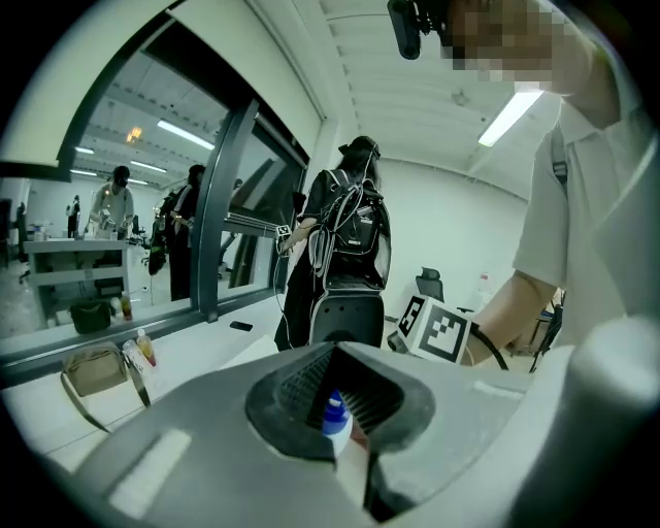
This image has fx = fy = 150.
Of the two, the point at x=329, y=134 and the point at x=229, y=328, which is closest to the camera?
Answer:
Looks like the point at x=229, y=328.
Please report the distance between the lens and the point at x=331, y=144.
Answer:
Around 148.0 cm.
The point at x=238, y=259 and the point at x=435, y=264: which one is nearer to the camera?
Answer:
The point at x=238, y=259 is the nearer one.
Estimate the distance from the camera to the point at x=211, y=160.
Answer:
That's 75.6 cm.
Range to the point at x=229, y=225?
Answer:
Roughly 90.0 cm.
